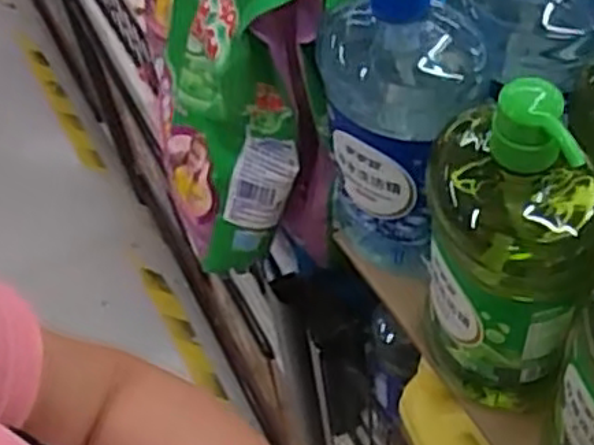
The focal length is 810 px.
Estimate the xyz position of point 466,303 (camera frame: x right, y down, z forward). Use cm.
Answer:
(10.0, 4.8, 47.3)

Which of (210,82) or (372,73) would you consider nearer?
(372,73)

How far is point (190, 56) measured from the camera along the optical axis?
693 millimetres

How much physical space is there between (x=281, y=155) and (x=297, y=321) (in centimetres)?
16.0

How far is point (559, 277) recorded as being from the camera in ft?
1.376

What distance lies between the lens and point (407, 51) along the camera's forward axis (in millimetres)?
510

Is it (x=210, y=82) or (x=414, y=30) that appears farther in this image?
(x=210, y=82)

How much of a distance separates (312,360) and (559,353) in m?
0.275

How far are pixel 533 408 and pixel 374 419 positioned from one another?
16.5cm

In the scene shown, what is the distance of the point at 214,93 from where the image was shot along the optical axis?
0.688m

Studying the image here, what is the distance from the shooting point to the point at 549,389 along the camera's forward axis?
0.510 metres

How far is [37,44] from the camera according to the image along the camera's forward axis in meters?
2.319

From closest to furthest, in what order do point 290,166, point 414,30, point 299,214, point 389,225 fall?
point 414,30, point 389,225, point 290,166, point 299,214

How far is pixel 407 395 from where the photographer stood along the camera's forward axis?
0.628m

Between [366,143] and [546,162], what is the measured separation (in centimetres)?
16.3

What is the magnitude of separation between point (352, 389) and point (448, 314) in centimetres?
19.5

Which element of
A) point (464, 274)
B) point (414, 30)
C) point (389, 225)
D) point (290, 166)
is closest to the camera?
point (464, 274)

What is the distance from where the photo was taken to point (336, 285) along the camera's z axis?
766 mm

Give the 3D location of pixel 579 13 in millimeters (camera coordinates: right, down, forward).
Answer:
(185, -138, 525)

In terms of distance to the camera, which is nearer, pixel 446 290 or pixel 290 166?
pixel 446 290

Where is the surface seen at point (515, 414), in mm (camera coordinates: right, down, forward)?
(149, 131, 535)

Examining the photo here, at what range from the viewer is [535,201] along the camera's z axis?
1.361 ft

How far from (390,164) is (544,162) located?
0.153m
